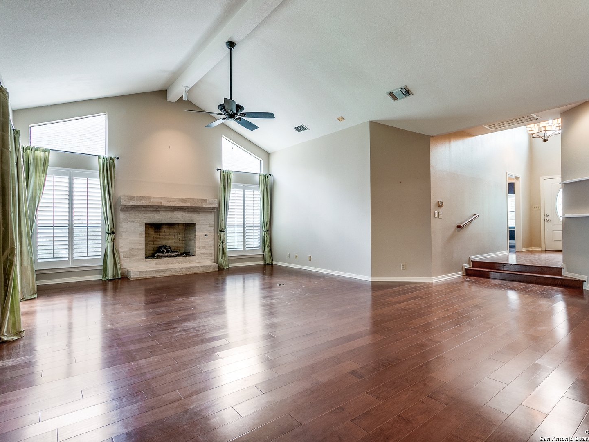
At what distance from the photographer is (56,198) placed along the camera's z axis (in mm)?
6163

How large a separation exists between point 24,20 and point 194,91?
3.96 m

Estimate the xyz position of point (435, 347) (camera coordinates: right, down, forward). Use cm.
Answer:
(127, 114, 280)

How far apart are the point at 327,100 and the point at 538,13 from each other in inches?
129

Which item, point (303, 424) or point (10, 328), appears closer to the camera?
point (303, 424)

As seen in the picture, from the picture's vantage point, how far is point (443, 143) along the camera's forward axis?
6646 mm

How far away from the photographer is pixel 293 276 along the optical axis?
6711mm

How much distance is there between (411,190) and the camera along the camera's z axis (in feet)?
20.4

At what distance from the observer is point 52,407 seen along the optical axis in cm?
193

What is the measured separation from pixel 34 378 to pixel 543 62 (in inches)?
238

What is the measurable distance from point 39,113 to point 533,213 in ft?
42.0

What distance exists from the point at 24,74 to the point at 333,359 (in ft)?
18.4

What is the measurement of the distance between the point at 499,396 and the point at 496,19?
377 cm

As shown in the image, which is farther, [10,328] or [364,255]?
[364,255]

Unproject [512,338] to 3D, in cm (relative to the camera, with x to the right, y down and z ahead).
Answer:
(212, 114, 302)

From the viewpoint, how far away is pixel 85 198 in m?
6.48

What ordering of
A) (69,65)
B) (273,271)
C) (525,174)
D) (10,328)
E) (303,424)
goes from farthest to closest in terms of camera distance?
(525,174)
(273,271)
(69,65)
(10,328)
(303,424)

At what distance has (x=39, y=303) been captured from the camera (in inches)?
180

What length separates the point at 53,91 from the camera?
5523 mm

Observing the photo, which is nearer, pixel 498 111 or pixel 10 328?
pixel 10 328

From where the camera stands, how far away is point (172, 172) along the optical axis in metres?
7.45

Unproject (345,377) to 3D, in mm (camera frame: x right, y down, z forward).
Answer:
(366, 1128, 2259)

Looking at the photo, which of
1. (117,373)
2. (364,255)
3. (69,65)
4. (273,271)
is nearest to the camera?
(117,373)
